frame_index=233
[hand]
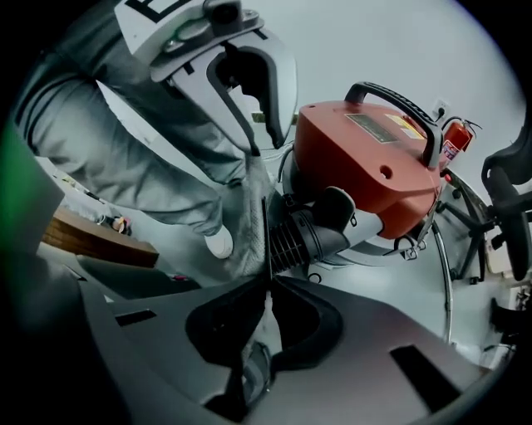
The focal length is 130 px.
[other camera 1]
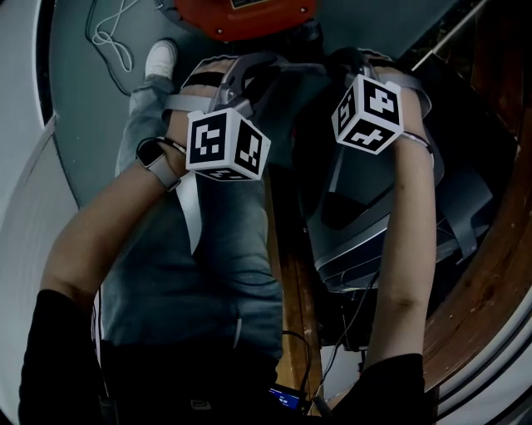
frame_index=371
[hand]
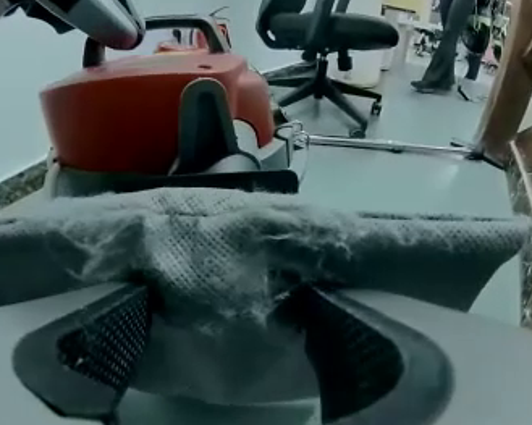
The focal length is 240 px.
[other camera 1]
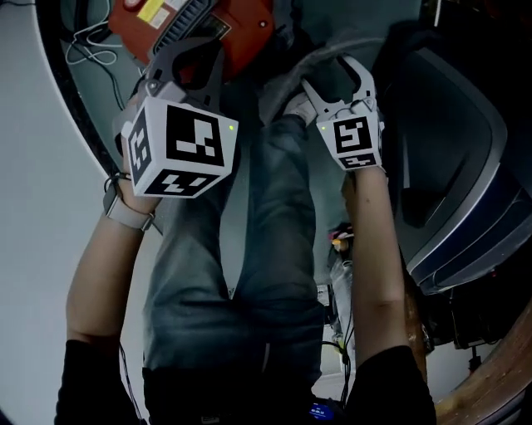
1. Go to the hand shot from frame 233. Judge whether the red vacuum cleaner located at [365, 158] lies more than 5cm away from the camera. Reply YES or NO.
YES
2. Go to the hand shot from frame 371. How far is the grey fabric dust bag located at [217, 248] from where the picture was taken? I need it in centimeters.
approx. 8cm
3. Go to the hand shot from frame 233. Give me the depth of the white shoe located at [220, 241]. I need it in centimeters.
approx. 53cm
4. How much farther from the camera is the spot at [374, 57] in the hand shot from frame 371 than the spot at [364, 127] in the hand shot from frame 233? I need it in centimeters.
130cm
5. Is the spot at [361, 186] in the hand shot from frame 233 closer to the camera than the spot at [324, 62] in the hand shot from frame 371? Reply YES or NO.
YES
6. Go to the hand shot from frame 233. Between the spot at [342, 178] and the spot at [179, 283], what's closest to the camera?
the spot at [342, 178]
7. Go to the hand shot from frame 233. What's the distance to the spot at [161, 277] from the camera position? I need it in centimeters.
approx. 36cm
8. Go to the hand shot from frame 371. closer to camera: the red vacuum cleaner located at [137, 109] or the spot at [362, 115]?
the red vacuum cleaner located at [137, 109]
